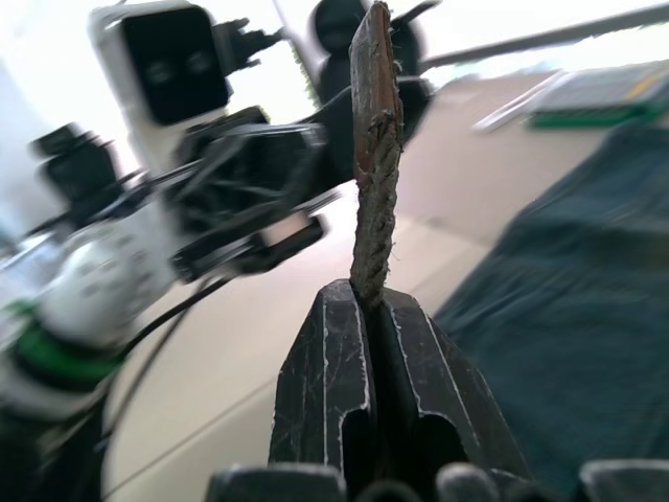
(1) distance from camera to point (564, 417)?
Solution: It's 8.9 in away.
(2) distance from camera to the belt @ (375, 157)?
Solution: It's 3.1 in away.
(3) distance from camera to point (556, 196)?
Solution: It's 15.4 in away.
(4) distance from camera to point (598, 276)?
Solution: It's 11.6 in away.
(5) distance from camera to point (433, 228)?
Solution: It's 17.6 in away.
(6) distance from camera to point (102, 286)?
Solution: It's 8.9 in away.
